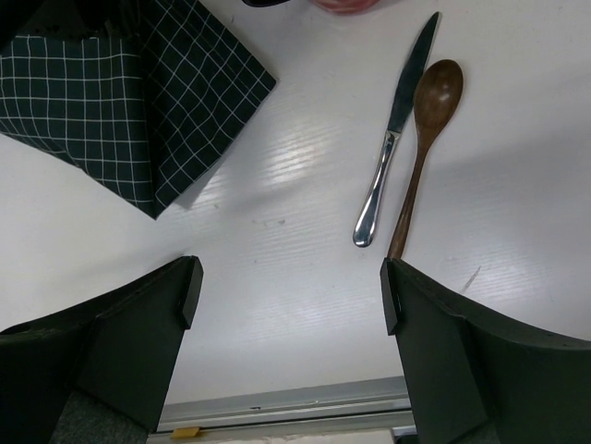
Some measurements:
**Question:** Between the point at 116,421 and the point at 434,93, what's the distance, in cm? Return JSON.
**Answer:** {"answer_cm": 26.4}

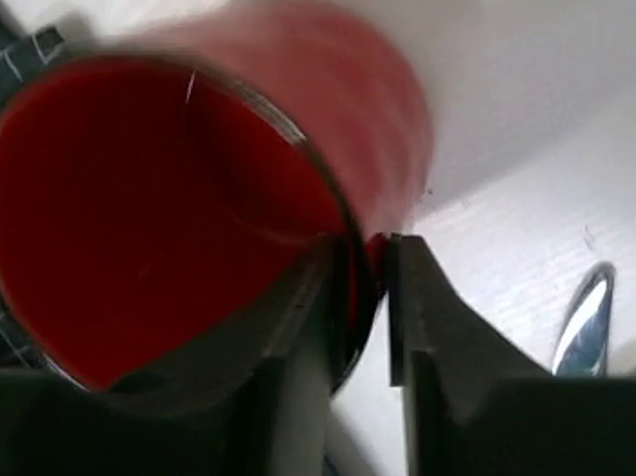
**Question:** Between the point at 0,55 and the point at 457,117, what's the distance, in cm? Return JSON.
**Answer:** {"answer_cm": 14.8}

